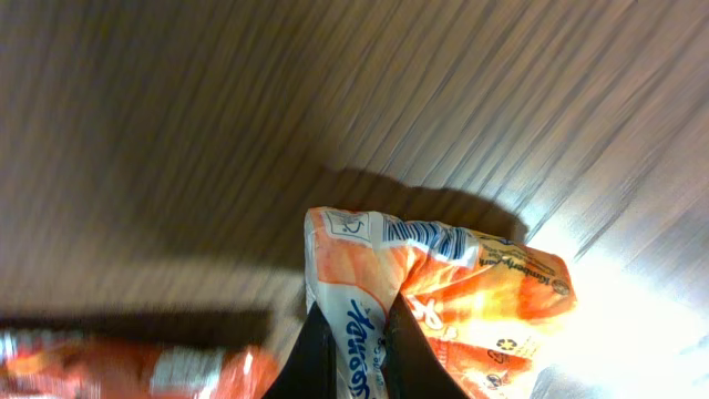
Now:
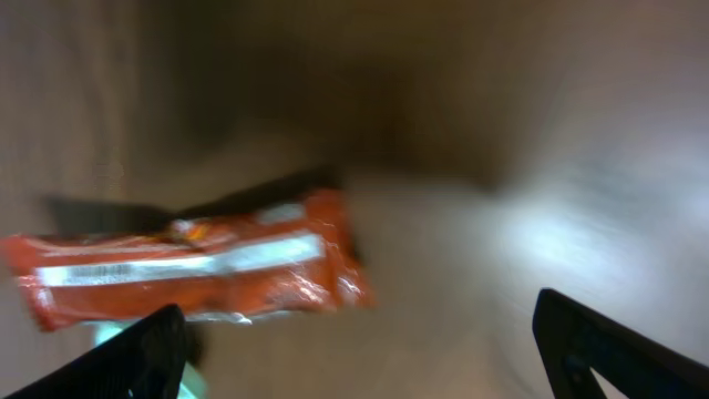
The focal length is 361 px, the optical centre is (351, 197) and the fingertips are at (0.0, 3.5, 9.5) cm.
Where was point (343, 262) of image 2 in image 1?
out of view
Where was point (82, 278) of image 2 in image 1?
out of view
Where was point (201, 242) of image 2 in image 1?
[33, 380]
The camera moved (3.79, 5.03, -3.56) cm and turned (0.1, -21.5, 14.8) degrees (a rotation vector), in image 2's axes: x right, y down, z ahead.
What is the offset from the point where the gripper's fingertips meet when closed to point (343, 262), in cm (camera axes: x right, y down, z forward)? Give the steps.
In image 1: out of view, so can't triangulate
Estimated depth ≈ 14.9 cm
Right of the camera = (x - centre x) · depth / focal length = (343 - 351) · 14.9 / 361 = -0.3 cm
Down from the camera = (y - centre y) · depth / focal length = (262 - 197) · 14.9 / 361 = 2.7 cm
From the fingertips = (right, down, depth) - fingertips = (-0.3, 2.7, 14.9) - (0.0, 3.5, 9.5) = (-0.3, -0.8, 5.4) cm
Between the fingers? no
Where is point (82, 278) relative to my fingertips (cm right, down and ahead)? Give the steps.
In image 1: out of view, so can't triangulate
Estimated depth ≈ 16.9 cm
Right of the camera ≈ -12.8 cm
Down from the camera ≈ 3.8 cm
From the fingertips = (right, down, depth) - fingertips = (-12.8, 3.8, 16.9) - (0.0, 3.5, 9.5) = (-12.8, 0.3, 7.4) cm
Between the fingers? no
